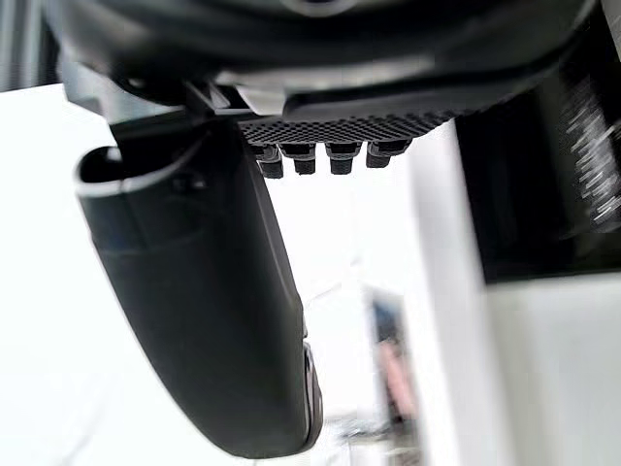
What's the camera's distance to the surface at <192, 382>? Use mm. Number only.
Answer:
65
What's the camera's distance to the surface at <203, 347>? Use mm. Number only.
Answer:
60
What's the camera's distance to the surface at <186, 41>? Use mm. Number only.
Answer:
41
What's the camera's distance to the surface at <392, 78>? Use mm. Number only.
Answer:
48
What's the camera's distance to the surface at <181, 311>? Use mm. Number only.
Answer:
55
What's the camera's distance to the surface at <244, 251>? Use mm. Number only.
Answer:
57
